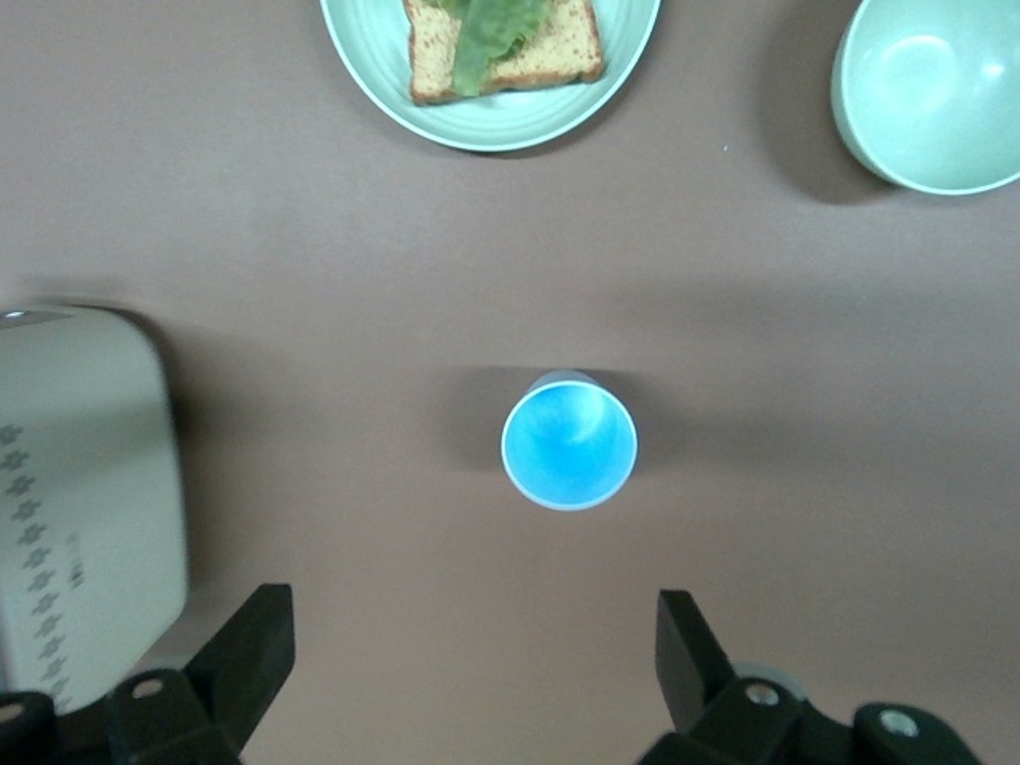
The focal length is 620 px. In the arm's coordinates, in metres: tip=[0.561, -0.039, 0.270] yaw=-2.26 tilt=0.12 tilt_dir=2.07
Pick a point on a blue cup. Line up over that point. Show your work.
Blue cup: pixel (568, 434)
Spot straight below the gripper: (513, 419)
Gap right in the picture ≈ 0.035 m
Gap up in the picture ≈ -0.024 m
Picture right, in the arm's axes = (cos(yaw), sin(yaw)) = (cos(-2.26), sin(-2.26)) = (-0.636, -0.772)
Picture up, in the arm's axes = (-sin(yaw), cos(yaw)) = (0.772, -0.636)
Move = gap right × picture right + gap up × picture up = 0.035 × (-0.636, -0.772) + (-0.024) × (0.772, -0.636) = (-0.041, -0.012) m
Target = tip + move = (0.561, -0.039) + (-0.041, -0.012) = (0.520, -0.051) m
Distance to move = √((-0.041)² + (-0.012)²) = 0.043 m
Lined up before the move (within 0.02 m)? 0.043 ≥ 0.02, so no
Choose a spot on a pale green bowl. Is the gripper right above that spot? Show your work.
Pale green bowl: pixel (926, 72)
Spot straight below the gripper: (513, 419)
Gap right in the picture ≈ 0.247 m
Gap up in the picture ≈ 0.199 m
Picture right, in the arm's axes = (cos(yaw), sin(yaw)) = (cos(-2.26), sin(-2.26)) = (-0.636, -0.772)
Picture up, in the arm's axes = (-sin(yaw), cos(yaw)) = (0.772, -0.636)
Move = gap right × picture right + gap up × picture up = 0.247 × (-0.636, -0.772) + 0.199 × (0.772, -0.636) = (-0.003, -0.317) m
Target = tip + move = (0.561, -0.039) + (-0.003, -0.317) = (0.558, -0.356) m
Distance to move = √((-0.003)² + (-0.317)²) = 0.317 m
Lined up (within 0.02 m)? 0.317 ≥ 0.02, so no
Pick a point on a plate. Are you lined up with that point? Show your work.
Plate: pixel (370, 31)
Spot straight below the gripper: (513, 419)
Gap right in the picture ≈ -0.083 m
Gap up in the picture ≈ 0.235 m
Picture right, in the arm's axes = (cos(yaw), sin(yaw)) = (cos(-2.26), sin(-2.26)) = (-0.636, -0.772)
Picture up, in the arm's axes = (-sin(yaw), cos(yaw)) = (0.772, -0.636)
Move = gap right × picture right + gap up × picture up = -0.083 × (-0.636, -0.772) + 0.235 × (0.772, -0.636) = (0.234, -0.085) m
Target = tip + move = (0.561, -0.039) + (0.234, -0.085) = (0.795, -0.124) m
Distance to move = √(0.234² + (-0.085)²) = 0.249 m
Lined up (within 0.02 m)? 0.249 ≥ 0.02, so no
